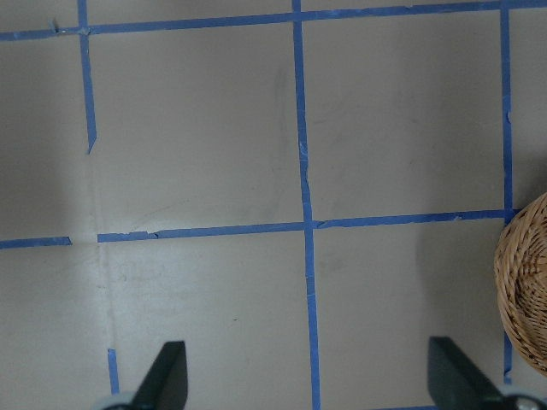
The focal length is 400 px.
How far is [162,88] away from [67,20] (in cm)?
13.2

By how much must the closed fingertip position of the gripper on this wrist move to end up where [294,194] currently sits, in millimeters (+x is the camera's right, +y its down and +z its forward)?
(11, -70, 306)

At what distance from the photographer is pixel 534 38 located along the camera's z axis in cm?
44.9

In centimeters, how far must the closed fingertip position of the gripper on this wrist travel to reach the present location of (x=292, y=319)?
33.1

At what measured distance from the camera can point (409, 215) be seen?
0.47m

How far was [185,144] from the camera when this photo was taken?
1.514ft

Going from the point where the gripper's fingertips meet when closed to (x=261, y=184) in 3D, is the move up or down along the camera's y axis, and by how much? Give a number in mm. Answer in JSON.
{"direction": "up", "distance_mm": 81}

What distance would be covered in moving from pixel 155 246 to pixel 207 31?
0.839 ft

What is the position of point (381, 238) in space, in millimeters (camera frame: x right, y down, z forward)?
(126, 40, 471)

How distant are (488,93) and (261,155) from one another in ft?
0.88

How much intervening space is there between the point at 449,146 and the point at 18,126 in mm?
501

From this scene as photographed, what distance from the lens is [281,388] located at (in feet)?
1.60

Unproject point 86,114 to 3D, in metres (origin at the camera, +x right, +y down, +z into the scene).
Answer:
(-0.218, -0.105, 0.459)

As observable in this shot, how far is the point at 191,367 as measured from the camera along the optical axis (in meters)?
0.49

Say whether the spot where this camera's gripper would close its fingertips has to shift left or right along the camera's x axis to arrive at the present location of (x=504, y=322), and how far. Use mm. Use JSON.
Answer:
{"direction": "right", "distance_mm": 224}

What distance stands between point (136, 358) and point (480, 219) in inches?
17.58

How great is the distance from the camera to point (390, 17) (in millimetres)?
448

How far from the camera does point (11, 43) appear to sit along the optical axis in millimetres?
451

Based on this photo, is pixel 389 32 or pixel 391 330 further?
pixel 391 330

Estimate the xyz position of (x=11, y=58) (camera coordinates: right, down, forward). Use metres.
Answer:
(-0.303, -0.168, 0.453)

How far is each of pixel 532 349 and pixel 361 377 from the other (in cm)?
18.9

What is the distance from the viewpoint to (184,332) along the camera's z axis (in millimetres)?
483

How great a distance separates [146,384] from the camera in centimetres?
11.6
